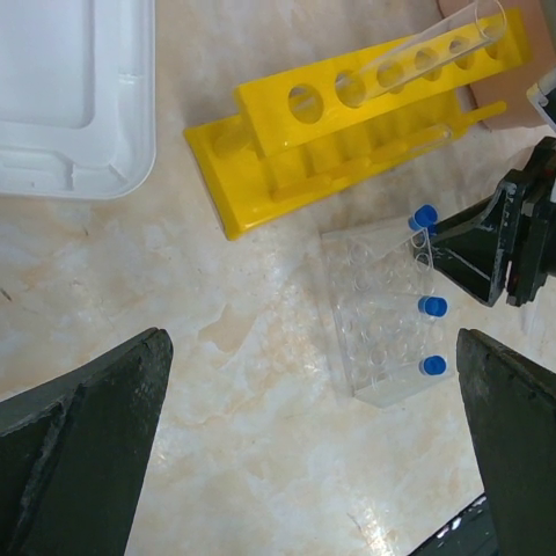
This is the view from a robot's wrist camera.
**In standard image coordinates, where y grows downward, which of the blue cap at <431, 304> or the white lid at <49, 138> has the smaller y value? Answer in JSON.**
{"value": "the white lid"}

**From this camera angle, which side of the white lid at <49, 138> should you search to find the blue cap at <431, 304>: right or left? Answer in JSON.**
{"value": "right"}

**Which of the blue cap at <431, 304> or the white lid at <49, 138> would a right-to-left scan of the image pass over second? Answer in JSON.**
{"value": "the white lid"}

